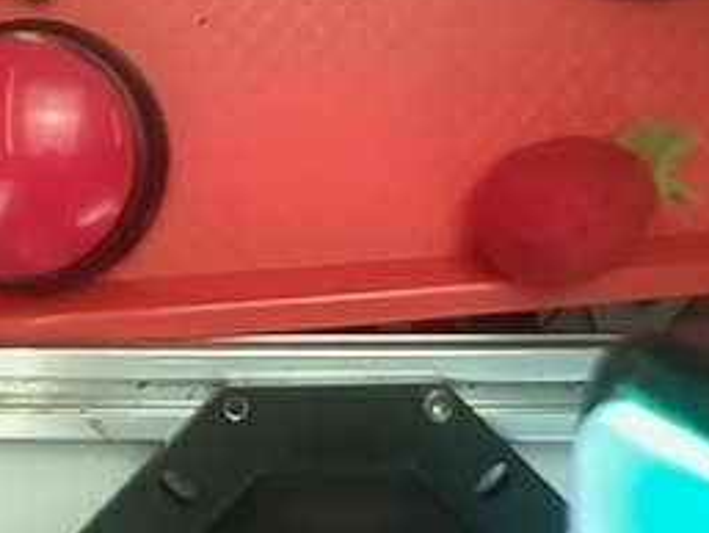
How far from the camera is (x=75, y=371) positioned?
0.281 m

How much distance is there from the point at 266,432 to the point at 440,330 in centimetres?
6.7

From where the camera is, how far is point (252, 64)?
11.43 inches

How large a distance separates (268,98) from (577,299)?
11.8cm

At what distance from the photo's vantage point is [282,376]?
28.6 cm

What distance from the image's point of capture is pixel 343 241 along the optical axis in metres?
0.299

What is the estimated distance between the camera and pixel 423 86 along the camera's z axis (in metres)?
0.298

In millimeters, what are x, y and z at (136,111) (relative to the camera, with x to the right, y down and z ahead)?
(-65, -46, 268)

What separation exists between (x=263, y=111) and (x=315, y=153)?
0.022 meters

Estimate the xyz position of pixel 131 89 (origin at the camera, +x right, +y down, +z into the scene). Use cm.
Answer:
(-6.8, -5.3, 27.0)

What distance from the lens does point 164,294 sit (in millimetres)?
289

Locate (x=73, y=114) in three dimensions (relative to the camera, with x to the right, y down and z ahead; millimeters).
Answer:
(-81, -43, 256)

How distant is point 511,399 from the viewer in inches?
11.66

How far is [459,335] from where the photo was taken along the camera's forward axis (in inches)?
11.70

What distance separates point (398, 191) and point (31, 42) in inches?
4.92

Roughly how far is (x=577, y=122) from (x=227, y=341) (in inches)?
5.33

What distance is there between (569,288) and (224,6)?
0.143m

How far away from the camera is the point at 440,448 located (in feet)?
0.914
